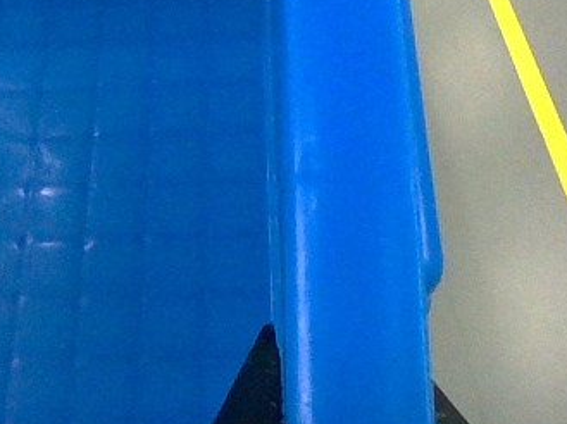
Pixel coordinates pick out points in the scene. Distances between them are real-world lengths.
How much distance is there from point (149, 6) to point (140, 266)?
0.111 metres

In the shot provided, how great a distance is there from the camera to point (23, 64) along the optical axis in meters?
0.273

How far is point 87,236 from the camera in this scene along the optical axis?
0.250 m

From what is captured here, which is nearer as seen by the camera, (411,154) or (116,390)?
(411,154)

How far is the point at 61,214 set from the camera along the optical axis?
0.253 m

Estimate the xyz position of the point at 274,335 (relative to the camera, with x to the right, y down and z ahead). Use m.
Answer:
(-0.001, 0.014, 0.081)

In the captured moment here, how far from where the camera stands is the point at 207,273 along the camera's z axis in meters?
0.246

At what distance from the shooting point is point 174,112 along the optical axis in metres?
0.267

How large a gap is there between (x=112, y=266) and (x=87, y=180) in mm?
36

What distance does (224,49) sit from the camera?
0.276m

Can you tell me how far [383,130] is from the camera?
0.265ft

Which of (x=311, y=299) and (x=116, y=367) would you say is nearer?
(x=311, y=299)

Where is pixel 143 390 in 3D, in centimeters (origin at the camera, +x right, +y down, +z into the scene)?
(-4.7, 5.9, 23.2)

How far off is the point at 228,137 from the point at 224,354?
82 mm

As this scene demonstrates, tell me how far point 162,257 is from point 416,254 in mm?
180

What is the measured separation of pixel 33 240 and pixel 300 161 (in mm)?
195

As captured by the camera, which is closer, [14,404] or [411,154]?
[411,154]

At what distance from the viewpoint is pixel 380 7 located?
0.282 feet

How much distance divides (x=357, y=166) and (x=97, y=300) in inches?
7.17

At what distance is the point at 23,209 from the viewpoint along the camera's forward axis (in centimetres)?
25.4

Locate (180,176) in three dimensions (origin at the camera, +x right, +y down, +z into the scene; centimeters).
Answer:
(-3.9, -1.3, 25.9)
